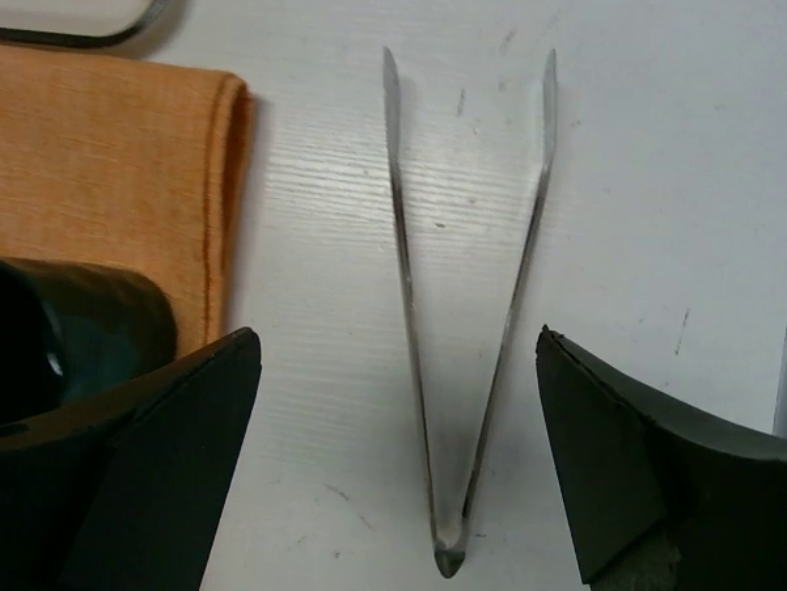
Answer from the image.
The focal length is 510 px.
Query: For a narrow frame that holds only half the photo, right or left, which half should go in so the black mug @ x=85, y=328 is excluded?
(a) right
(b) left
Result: a
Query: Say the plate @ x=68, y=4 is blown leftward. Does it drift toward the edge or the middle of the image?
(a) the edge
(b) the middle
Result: a
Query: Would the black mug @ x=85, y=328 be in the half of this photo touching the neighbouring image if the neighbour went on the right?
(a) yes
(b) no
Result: b
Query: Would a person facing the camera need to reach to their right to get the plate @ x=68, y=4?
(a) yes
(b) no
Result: a
